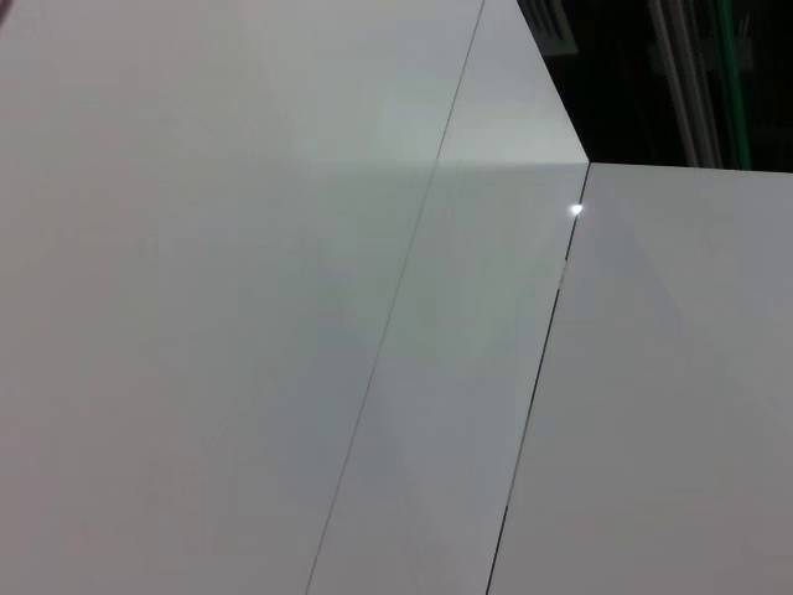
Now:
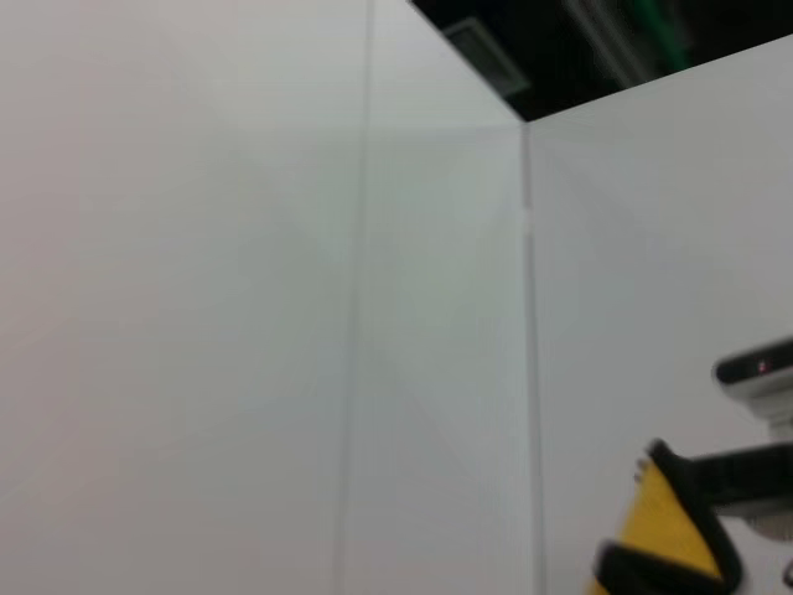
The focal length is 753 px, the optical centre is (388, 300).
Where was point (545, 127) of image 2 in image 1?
[607, 174]
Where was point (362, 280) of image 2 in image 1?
[382, 351]
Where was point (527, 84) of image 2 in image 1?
[574, 47]
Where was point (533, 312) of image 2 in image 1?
[538, 380]
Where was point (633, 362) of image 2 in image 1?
[629, 478]
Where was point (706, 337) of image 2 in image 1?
[715, 482]
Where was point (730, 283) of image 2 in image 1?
[758, 431]
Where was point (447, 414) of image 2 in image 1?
[426, 500]
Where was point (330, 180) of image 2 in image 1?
[381, 229]
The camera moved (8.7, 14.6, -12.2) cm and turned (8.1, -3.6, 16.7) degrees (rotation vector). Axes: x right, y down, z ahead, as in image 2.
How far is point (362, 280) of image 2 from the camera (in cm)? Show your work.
In image 1: (382, 351)
Lens distortion: small
Corrected for the turn = (382, 351) rotated by (-8.1, 3.6, -16.7) degrees = (460, 451)
Parallax in y = 451 - 280 = 171 px
Pixels from centre = 451 - 300 = 151 px
Depth = (focal length · move down - pixels from centre · move ahead) / parallax = (753 · 14.6 - 151 · (-12.2)) / 171 = (10993.8 - (-1842.2)) / 171 = 12836 / 171 = 75.1 cm
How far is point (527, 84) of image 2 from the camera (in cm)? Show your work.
In image 1: (574, 47)
Lens distortion: small
Corrected for the turn = (574, 47) rotated by (-8.1, 3.6, -16.7) degrees = (552, 109)
Parallax in x = 552 - 527 = 25 px
Pixels from centre = 552 - 388 = 164 px
Depth = (focal length · move right - pixels from centre · move ahead) / parallax = (753 · 8.7 - 164 · (-12.2)) / 25 = (6551.1 - (-2000.8)) / 25 = 8551.9 / 25 = 342.1 cm
